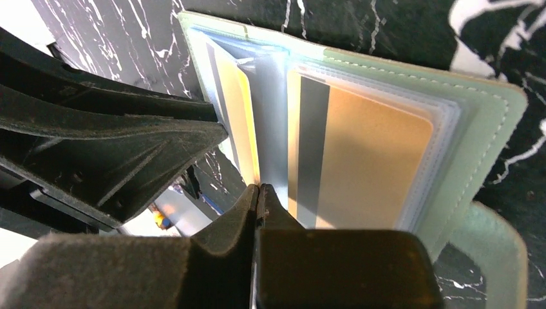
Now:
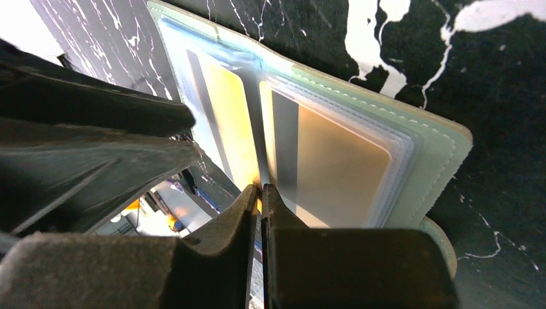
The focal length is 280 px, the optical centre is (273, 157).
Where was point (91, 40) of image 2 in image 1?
[102, 40]
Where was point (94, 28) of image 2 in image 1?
[110, 31]
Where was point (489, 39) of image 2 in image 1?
out of view
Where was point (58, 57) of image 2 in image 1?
[47, 46]
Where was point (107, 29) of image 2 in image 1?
[128, 36]
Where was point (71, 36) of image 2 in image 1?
[73, 30]
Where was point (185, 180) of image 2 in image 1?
[190, 185]
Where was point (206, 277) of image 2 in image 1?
on the gripper
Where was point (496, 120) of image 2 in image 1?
out of view
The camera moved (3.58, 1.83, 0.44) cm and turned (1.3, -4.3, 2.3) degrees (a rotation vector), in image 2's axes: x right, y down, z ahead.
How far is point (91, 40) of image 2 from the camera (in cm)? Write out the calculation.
Match in image 1: (102, 40)
Lens distortion: small
Corrected for the turn = (102, 40) rotated by (-1.3, 4.3, -2.3) degrees = (127, 58)
Shift in x = 127 - 91 = 36 px
Pixels from centre = 127 - 273 = -146 px
Depth = (focal length * move right - pixels from centre * move ahead) / shift = (280 * 3.58 - (-146) * 0.44) / 36 = (1002.4 - (-64.24)) / 36 = 1066.64 / 36 = 29.6 cm
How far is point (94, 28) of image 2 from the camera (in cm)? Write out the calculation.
Match in image 1: (110, 31)
Lens distortion: small
Corrected for the turn = (110, 31) rotated by (-1.3, 4.3, -2.3) degrees = (134, 49)
Shift in x = 134 - 94 = 40 px
Pixels from centre = 134 - 273 = -139 px
Depth = (focal length * move right - pixels from centre * move ahead) / shift = (280 * 3.58 - (-139) * 0.44) / 40 = (1002.4 - (-61.16)) / 40 = 1063.56 / 40 = 26.6 cm
